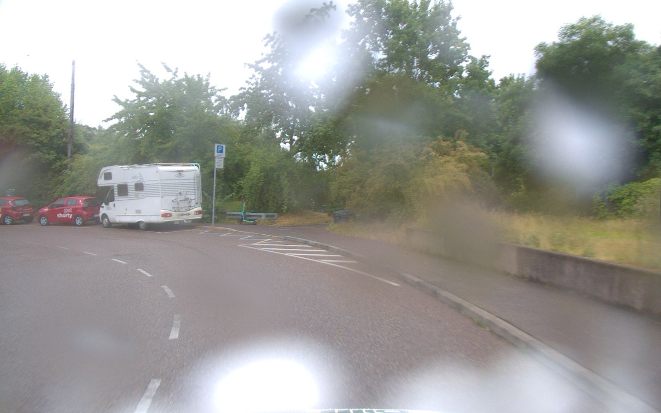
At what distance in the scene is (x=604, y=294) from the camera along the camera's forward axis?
7.70m

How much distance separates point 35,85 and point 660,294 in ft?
243

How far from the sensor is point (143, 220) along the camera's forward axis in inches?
1019

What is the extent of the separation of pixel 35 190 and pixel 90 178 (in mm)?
5570

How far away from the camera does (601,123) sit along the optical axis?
2344 cm

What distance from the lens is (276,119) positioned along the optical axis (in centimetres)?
3087

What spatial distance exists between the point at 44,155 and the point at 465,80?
2736 centimetres

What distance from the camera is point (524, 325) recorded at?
6217 millimetres

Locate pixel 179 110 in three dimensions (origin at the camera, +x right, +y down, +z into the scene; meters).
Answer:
(-8.85, -4.97, 31.48)

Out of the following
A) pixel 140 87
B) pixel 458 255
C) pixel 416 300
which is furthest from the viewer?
pixel 140 87

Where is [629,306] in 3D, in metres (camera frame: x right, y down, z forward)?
(3.77, 1.27, 7.14)

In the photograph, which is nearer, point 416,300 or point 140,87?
point 416,300

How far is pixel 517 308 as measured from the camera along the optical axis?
712cm

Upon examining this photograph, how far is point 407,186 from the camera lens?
61.0 ft

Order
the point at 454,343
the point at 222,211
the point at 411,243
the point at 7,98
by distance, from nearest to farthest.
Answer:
1. the point at 454,343
2. the point at 411,243
3. the point at 222,211
4. the point at 7,98

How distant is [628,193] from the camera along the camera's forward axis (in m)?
22.7

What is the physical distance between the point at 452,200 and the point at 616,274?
12.0 metres

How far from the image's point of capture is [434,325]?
6.76 m

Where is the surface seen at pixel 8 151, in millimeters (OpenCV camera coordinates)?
(-21430, -3243, 36347)

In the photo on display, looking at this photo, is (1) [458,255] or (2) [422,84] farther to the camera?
(2) [422,84]

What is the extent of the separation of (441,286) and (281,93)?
2276 centimetres

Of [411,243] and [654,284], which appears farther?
[411,243]

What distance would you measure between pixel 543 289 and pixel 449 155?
37.1 feet
